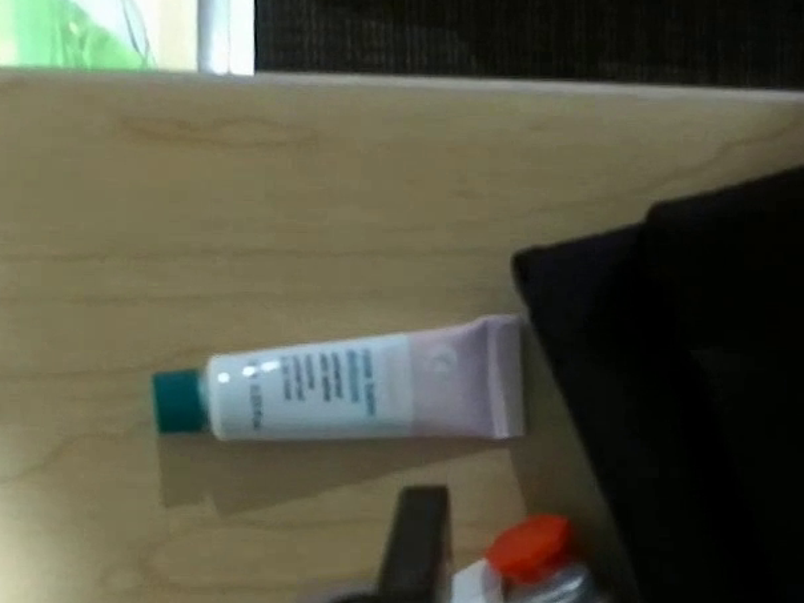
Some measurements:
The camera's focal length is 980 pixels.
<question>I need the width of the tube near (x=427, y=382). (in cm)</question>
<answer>about 1.8 cm</answer>
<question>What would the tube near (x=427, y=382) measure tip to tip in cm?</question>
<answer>about 6.8 cm</answer>
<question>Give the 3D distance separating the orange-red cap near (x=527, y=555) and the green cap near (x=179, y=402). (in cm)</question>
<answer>about 6.9 cm</answer>
